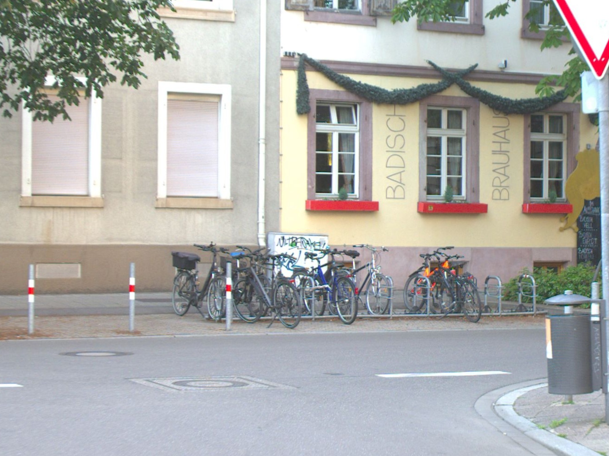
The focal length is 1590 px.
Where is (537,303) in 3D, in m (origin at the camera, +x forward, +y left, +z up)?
(28.16, -4.12, -1.33)

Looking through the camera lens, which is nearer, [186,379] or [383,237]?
[186,379]

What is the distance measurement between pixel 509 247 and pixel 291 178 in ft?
16.6

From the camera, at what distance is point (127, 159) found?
28.5m

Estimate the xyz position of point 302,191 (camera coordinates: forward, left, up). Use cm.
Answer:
(3003, 4, 69)

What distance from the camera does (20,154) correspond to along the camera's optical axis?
27594 mm

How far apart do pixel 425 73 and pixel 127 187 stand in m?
6.53

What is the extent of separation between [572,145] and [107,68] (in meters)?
13.3

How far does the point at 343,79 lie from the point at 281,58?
52.5 inches

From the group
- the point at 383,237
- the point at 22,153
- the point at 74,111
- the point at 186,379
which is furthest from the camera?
the point at 383,237

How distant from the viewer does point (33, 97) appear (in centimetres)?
2769

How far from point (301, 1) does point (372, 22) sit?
5.07ft

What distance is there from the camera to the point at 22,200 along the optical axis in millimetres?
27647

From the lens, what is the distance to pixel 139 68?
23.2 metres

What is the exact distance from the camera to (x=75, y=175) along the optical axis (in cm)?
2820

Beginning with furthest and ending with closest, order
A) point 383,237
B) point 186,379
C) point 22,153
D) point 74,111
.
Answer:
point 383,237, point 22,153, point 74,111, point 186,379

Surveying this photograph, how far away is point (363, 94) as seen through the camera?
30.6 meters

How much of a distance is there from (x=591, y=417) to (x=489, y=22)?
2004cm

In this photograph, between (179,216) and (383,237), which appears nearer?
(179,216)

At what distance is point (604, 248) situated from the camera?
3304 centimetres

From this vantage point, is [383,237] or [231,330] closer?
[231,330]

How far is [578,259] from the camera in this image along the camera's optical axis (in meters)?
32.8

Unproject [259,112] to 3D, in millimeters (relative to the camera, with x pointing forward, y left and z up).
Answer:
(29628, 826, 2144)
